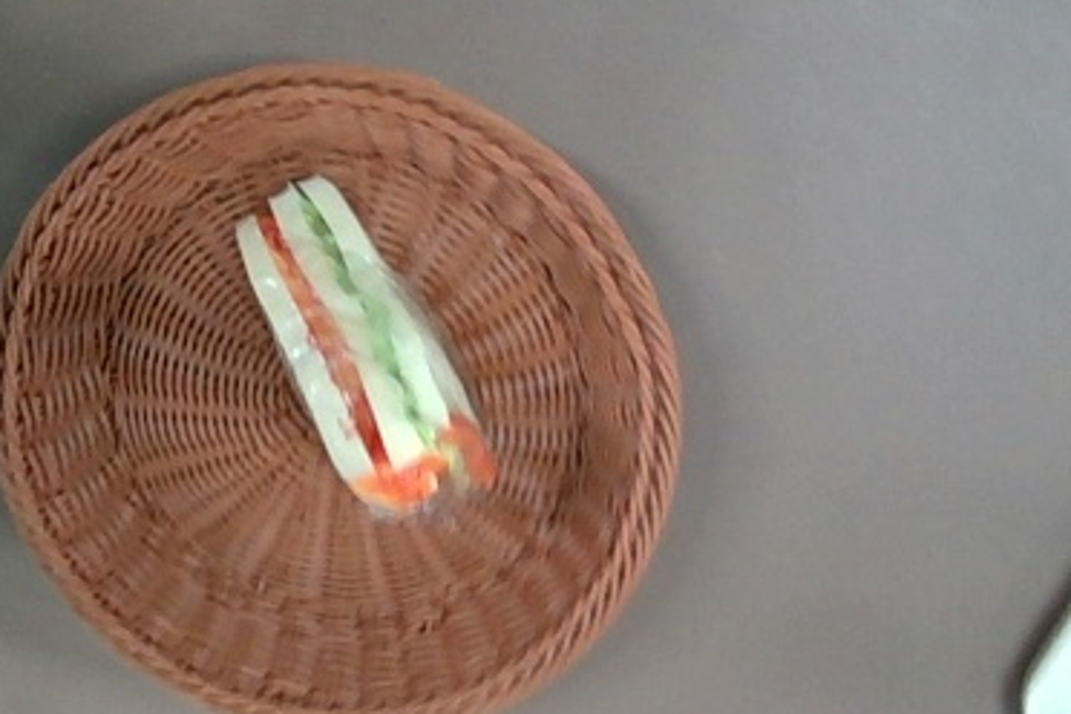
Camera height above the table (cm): 49.1
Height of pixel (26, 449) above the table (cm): 5.2
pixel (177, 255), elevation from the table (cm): 1.8
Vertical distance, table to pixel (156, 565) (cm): 2.5
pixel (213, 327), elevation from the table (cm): 1.8
